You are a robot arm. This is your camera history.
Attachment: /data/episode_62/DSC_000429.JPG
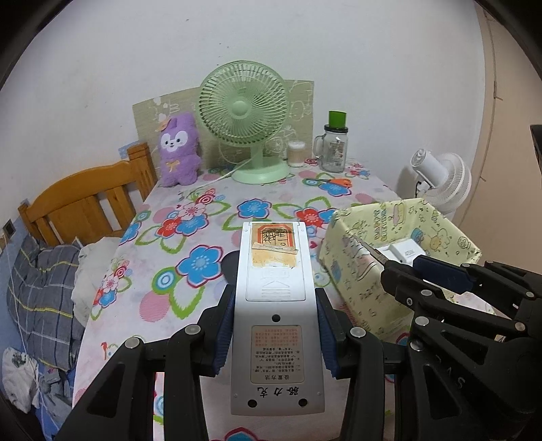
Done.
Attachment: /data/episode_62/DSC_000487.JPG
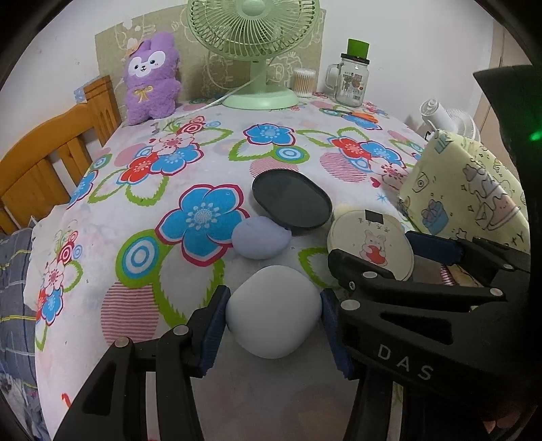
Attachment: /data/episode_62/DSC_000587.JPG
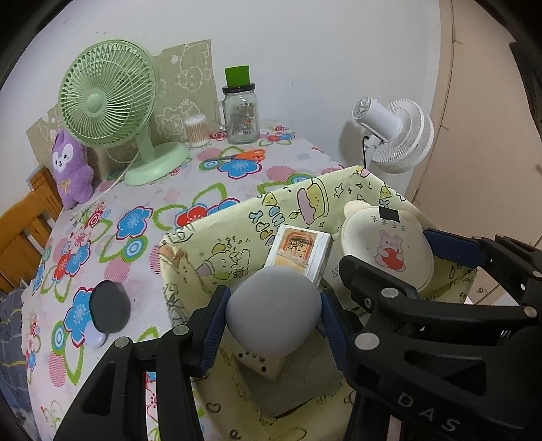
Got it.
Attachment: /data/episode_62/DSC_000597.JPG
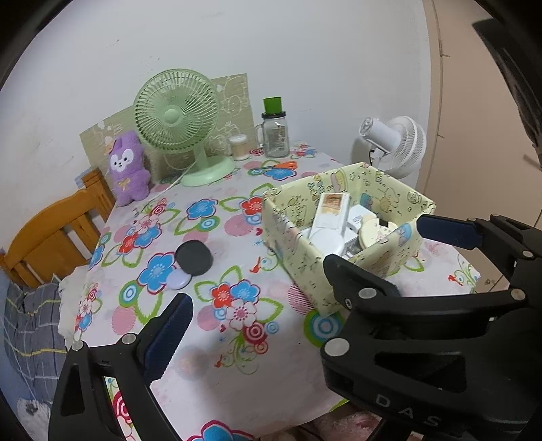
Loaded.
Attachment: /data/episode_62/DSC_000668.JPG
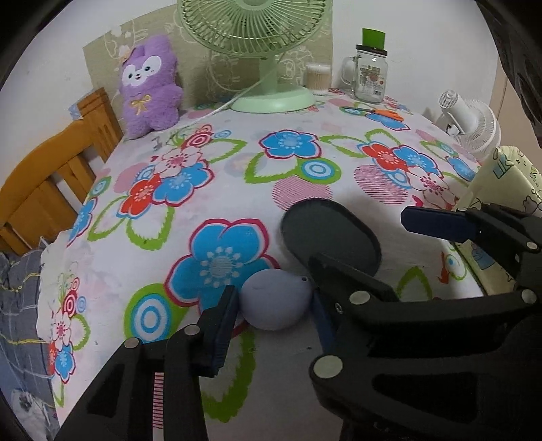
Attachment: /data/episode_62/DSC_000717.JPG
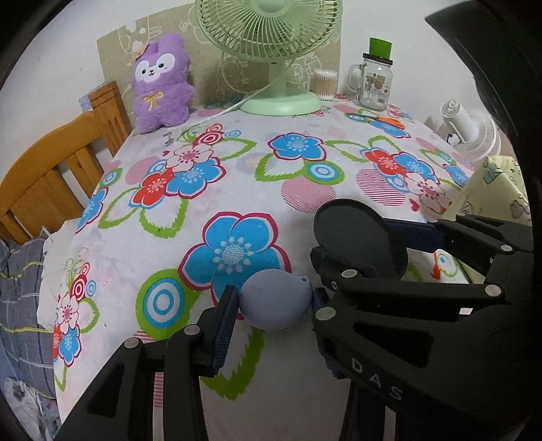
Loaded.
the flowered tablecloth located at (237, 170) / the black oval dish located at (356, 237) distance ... 155mm
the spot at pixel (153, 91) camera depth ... 274mm
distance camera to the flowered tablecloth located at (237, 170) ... 226mm
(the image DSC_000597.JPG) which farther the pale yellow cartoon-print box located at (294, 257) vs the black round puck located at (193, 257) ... the black round puck
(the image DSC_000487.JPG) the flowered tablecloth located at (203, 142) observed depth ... 262mm
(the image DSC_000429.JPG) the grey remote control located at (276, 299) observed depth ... 105mm
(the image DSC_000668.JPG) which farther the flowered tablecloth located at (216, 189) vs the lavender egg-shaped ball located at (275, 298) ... the flowered tablecloth
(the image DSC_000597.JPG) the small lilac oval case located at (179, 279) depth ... 293mm
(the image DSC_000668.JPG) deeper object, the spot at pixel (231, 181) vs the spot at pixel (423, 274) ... the spot at pixel (231, 181)
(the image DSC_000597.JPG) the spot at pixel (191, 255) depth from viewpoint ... 313mm
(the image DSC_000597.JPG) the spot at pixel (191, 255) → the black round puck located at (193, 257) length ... 6mm
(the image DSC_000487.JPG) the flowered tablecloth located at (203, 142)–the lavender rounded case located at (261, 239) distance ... 194mm
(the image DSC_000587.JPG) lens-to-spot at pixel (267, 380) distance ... 146mm
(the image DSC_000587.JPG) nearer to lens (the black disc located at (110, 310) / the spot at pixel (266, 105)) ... the black disc located at (110, 310)
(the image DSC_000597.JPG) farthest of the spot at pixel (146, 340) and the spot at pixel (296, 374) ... the spot at pixel (296, 374)
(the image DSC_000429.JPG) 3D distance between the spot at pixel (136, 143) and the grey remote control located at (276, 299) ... 731mm
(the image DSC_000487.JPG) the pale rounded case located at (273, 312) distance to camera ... 100mm
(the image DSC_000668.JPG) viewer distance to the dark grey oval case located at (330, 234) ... 129mm
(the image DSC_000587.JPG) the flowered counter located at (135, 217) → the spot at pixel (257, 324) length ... 317mm
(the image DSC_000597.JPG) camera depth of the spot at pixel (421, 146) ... 576mm
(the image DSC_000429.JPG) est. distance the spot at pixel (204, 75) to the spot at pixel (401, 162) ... 842mm
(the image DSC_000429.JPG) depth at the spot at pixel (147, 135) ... 541mm
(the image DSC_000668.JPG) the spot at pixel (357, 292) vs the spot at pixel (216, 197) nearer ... the spot at pixel (357, 292)
